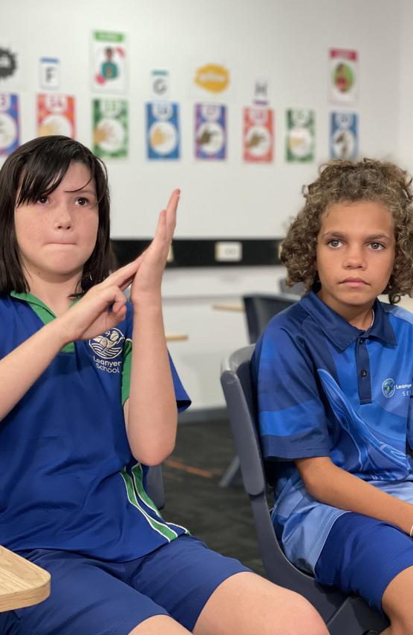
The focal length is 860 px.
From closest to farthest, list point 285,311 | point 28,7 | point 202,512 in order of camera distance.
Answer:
point 285,311 → point 202,512 → point 28,7

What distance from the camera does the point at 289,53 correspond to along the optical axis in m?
5.06

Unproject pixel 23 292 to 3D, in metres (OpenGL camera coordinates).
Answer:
(-0.29, 0.04, -1.36)

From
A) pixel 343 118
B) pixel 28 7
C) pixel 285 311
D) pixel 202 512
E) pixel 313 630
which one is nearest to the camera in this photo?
pixel 313 630

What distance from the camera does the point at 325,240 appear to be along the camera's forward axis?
5.48 ft

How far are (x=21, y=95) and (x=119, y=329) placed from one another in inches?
128

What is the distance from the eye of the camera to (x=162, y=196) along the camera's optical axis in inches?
187

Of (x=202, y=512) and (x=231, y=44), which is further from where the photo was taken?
(x=231, y=44)

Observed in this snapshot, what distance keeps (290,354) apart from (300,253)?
0.27m

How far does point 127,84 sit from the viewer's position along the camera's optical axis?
4628mm

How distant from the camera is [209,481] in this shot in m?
3.78

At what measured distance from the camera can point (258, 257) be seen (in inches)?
198

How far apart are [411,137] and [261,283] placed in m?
1.35

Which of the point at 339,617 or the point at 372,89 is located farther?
the point at 372,89

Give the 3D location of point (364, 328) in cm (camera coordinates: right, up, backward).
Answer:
(30, -2, -166)

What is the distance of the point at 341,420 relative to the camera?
5.06ft

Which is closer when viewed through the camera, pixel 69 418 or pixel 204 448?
pixel 69 418

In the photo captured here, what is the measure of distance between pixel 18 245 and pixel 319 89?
4118 millimetres

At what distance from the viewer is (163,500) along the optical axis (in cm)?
149

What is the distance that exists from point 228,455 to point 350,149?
2152mm

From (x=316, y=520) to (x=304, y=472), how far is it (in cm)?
8

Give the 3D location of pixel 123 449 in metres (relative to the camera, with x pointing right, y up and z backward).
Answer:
(-0.13, -0.20, -1.34)

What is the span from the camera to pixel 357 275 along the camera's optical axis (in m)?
1.62
